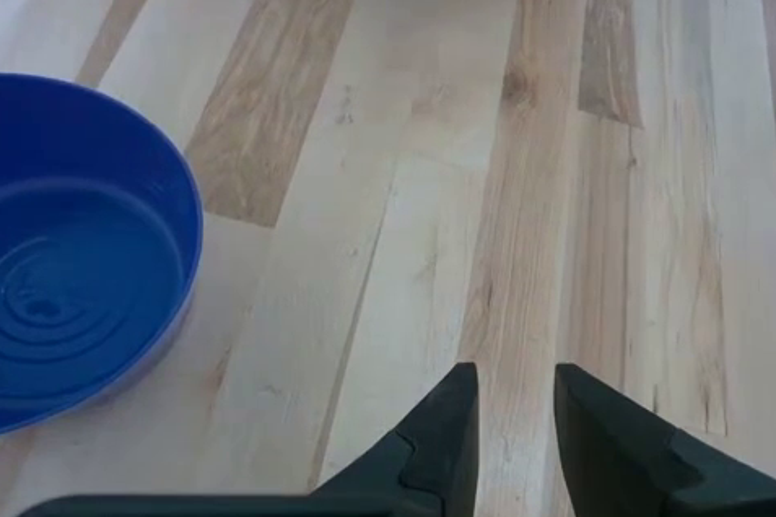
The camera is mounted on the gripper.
Prompt: Along the line the hand is pointing, how far ahead of the fingertips does the blue bowl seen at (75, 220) lie? Roughly is fine.
Response: The remaining forward travel before the fingers are even with the blue bowl is 10 centimeters.

Prompt: How much should the hand move in the plane normal to the approach direction to point right at the blue bowl? Roughly is fine.
Response: In the wrist camera view, aligning the jaws with the blue bowl takes a move of 16 centimeters left and 1 centimeter up.

